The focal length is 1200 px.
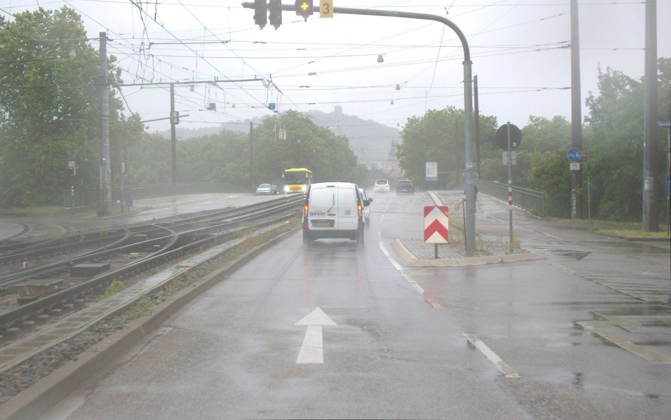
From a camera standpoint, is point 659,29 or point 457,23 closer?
point 457,23

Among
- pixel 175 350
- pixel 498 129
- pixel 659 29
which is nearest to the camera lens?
pixel 175 350

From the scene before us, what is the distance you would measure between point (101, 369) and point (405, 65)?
15925 mm

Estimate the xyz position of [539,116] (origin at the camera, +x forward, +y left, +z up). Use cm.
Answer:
(2448, -421, 180)

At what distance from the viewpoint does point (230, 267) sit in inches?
861

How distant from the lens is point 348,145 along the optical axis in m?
24.8

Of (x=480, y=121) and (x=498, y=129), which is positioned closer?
(x=498, y=129)

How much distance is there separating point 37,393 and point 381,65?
17253 mm

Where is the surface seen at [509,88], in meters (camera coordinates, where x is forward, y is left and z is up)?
(24.44, -3.60, 2.37)

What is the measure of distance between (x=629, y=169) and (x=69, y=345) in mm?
40652

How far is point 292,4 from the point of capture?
26160 millimetres

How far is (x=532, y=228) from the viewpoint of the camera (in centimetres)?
2451

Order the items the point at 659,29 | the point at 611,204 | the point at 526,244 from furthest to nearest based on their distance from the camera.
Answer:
1. the point at 611,204
2. the point at 659,29
3. the point at 526,244

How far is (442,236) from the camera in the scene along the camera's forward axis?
24757mm

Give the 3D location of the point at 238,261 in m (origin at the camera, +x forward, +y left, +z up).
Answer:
(23.61, 1.88, -1.08)

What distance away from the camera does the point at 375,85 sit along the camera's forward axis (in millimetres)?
26585

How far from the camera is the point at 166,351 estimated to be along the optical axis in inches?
454

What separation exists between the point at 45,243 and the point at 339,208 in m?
8.05

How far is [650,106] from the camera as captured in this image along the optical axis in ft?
151

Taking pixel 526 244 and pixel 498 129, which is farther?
pixel 526 244

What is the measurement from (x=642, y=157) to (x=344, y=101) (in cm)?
2528

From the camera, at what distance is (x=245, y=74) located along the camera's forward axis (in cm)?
2649

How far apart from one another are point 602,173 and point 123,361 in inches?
1613
